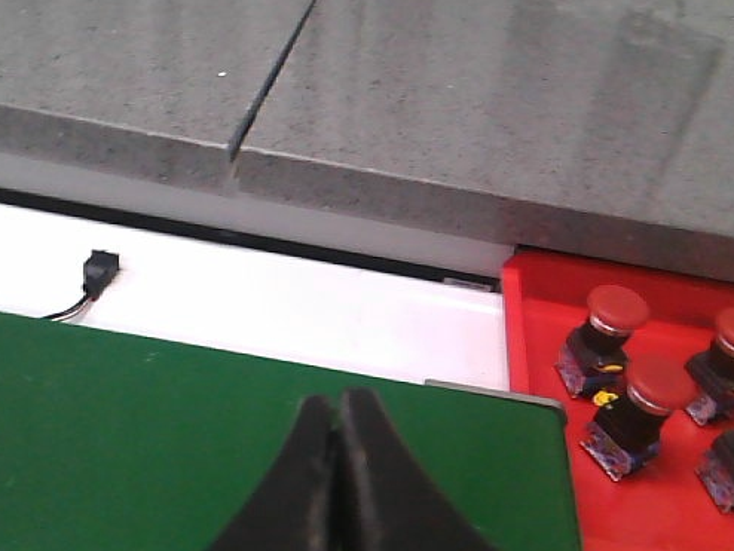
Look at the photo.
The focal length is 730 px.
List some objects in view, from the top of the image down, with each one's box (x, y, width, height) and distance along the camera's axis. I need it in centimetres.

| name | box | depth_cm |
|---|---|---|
| black cable connector | [42, 250, 78, 71] | 52.1 |
| jar with red lid | [556, 285, 93, 113] | 46.1 |

